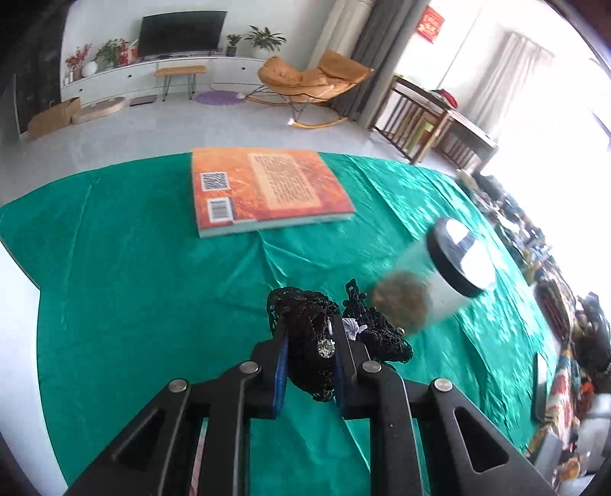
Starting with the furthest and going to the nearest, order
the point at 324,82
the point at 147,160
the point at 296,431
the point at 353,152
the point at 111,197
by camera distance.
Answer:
the point at 353,152, the point at 324,82, the point at 147,160, the point at 111,197, the point at 296,431

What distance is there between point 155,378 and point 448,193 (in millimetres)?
713

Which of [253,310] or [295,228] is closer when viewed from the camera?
[253,310]

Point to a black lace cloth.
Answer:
(311,343)

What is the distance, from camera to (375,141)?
6.495 feet

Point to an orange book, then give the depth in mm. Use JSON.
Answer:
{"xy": [267, 190], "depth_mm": 276}

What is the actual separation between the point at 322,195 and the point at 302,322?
22.6 centimetres

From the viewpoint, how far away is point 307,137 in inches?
62.26

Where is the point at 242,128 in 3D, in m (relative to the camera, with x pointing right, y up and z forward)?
(-0.475, 0.957, 1.435)

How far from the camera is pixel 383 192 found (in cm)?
41.0

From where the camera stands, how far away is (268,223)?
0.27 metres

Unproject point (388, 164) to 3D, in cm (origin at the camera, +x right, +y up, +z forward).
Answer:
(18.9, 23.2, 50.1)

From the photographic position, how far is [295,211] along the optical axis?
275mm

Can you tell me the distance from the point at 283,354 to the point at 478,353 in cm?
31.4

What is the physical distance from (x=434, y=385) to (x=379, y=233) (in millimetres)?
293

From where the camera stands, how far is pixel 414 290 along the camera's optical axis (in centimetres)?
19.8

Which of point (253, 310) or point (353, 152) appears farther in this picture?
point (353, 152)

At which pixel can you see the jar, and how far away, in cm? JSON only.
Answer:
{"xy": [431, 282], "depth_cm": 17.8}

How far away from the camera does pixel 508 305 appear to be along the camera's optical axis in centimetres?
35.8

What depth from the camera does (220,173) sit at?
266 mm
